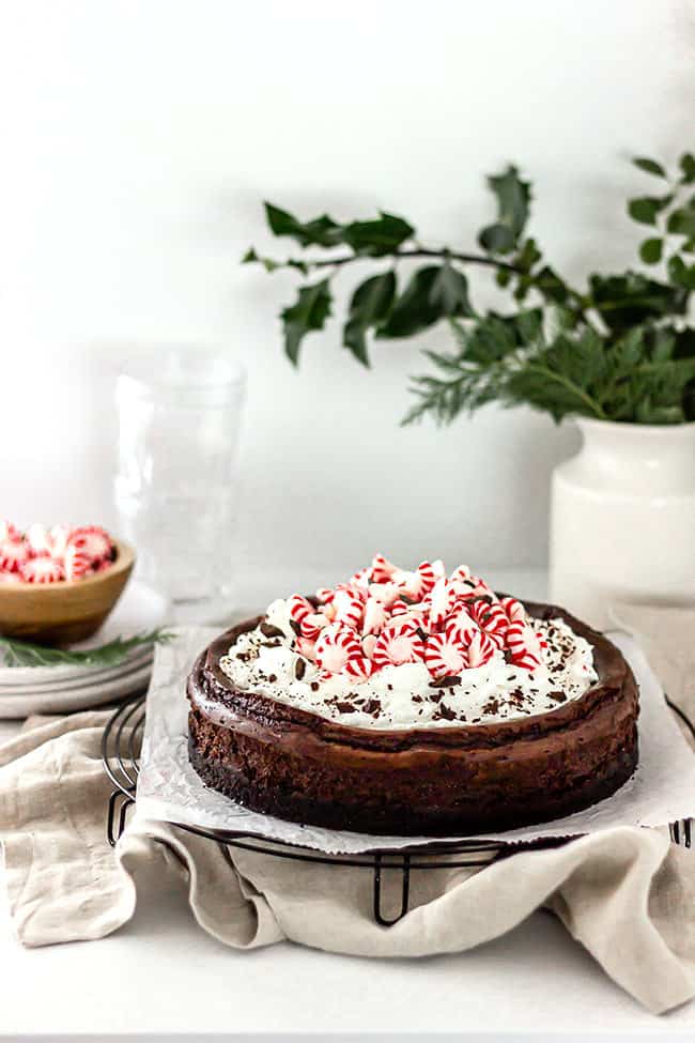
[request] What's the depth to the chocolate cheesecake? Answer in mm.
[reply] 989 mm
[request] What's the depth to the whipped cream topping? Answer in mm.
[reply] 999 mm
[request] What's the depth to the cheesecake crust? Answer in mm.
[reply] 966 mm
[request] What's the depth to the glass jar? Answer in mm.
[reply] 1335 mm
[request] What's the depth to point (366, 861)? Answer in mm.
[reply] 972 mm
